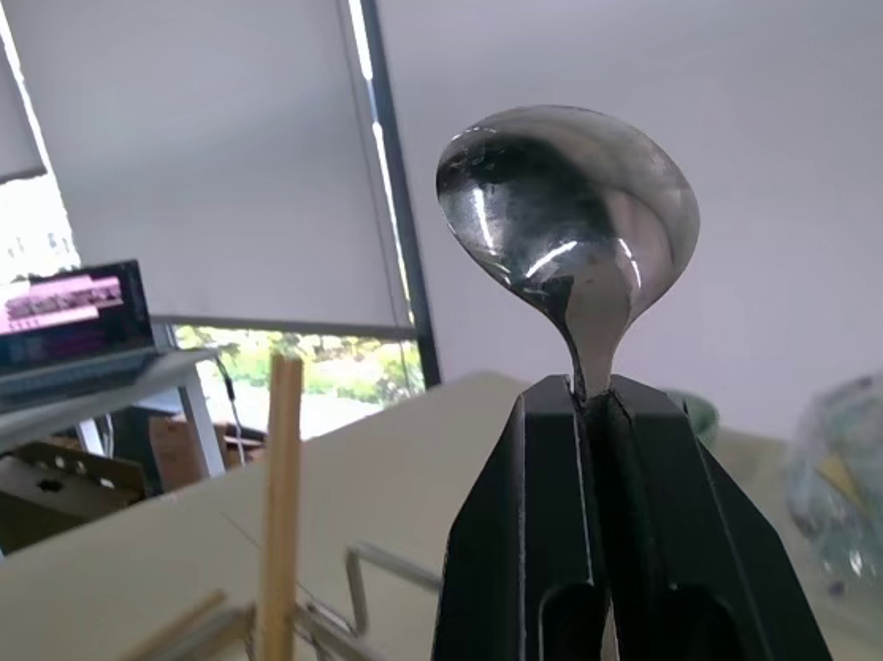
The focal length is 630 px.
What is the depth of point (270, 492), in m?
0.208
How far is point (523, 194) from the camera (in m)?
0.102
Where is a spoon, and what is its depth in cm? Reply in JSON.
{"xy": [569, 217], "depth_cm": 9.9}
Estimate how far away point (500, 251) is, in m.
0.106
